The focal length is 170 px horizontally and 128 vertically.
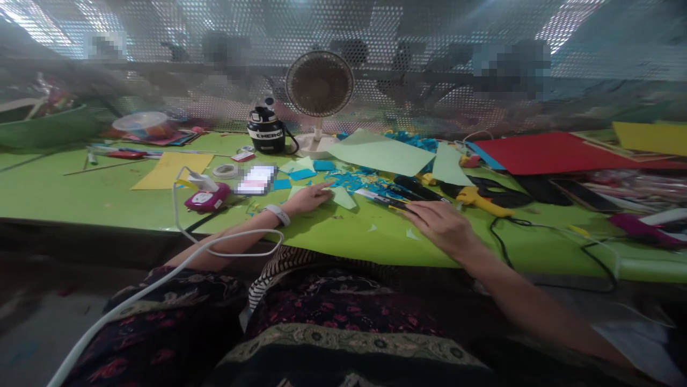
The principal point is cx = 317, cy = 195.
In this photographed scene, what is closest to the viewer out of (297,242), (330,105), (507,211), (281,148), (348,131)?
(297,242)

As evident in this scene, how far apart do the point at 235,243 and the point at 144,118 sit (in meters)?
0.75

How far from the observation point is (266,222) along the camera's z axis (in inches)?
12.05

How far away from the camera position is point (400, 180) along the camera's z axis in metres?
0.42

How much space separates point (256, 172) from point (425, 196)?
1.545 ft

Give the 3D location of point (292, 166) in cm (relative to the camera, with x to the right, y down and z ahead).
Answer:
(-8.2, -12.4, 53.8)

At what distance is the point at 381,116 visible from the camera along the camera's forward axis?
0.93 m

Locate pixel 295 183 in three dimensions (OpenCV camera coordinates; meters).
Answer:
(-0.063, -0.045, 0.476)

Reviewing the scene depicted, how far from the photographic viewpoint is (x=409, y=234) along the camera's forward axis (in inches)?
13.42

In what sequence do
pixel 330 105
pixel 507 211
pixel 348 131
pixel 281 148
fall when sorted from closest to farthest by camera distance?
pixel 507 211 → pixel 330 105 → pixel 281 148 → pixel 348 131

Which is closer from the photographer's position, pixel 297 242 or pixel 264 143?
pixel 297 242

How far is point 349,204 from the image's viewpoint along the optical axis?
15.29 inches

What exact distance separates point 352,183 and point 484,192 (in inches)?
14.31

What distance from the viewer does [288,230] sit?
1.132 feet

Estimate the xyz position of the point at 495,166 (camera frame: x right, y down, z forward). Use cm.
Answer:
(58.1, -12.4, 54.2)

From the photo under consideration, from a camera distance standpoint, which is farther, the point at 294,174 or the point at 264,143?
the point at 264,143

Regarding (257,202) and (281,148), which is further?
(281,148)

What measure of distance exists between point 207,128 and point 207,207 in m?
0.62

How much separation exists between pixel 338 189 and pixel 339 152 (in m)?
0.23

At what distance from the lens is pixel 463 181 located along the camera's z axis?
0.47m

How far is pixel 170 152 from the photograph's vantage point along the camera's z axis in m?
0.58

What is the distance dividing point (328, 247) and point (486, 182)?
54.8 centimetres

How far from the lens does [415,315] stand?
20.4cm
